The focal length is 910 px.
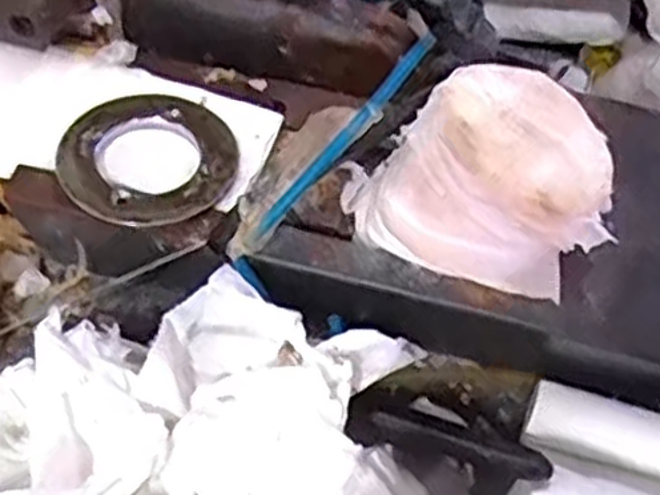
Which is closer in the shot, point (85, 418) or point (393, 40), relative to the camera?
point (85, 418)

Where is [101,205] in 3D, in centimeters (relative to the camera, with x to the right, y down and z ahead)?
(-10.7, -2.0, 42.6)

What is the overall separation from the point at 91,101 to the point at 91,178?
0.05 meters

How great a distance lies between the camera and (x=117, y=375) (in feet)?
1.30

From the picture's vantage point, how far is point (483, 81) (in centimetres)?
39.5

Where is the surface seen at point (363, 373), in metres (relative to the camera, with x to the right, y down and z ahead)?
(0.016, 0.057, 0.416)

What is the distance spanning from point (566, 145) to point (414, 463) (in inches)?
6.63

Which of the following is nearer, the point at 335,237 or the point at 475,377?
the point at 335,237

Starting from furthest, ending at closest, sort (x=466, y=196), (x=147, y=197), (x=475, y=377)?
(x=475, y=377) > (x=147, y=197) > (x=466, y=196)

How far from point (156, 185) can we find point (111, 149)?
0.03 m

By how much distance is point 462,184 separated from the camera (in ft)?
1.24

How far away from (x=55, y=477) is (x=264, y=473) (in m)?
0.09

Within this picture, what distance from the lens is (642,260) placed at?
0.44 m

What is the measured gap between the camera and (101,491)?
1.194 ft

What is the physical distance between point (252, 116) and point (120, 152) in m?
0.07

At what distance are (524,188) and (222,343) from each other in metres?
0.16

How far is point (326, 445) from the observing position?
0.36 metres

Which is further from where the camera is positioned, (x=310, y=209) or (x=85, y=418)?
(x=310, y=209)

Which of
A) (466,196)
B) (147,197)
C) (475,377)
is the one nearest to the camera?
(466,196)

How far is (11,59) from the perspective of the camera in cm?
47.9

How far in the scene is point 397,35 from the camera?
47.7 centimetres

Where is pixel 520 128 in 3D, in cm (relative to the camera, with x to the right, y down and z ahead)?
(8.2, -5.1, 39.0)

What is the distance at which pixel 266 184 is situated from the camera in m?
0.42
